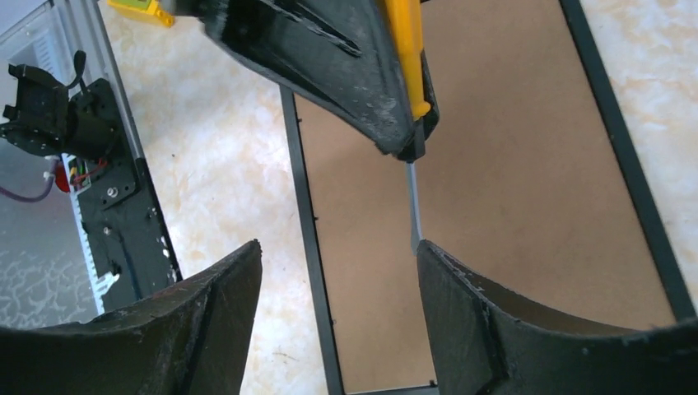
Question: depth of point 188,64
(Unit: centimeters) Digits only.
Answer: 50.4

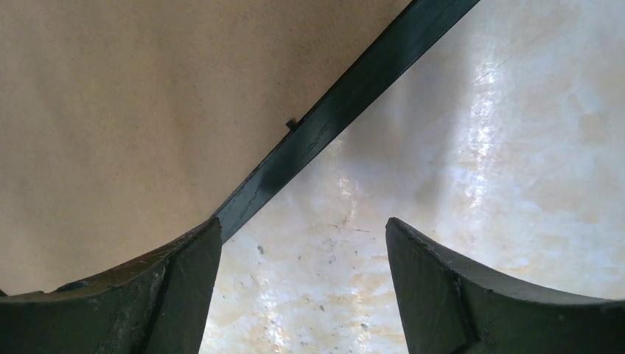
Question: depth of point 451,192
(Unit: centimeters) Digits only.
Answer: 15.4

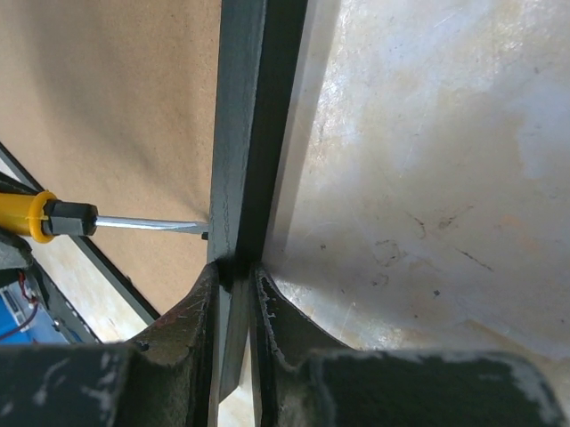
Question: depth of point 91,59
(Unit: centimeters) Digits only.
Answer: 17.1

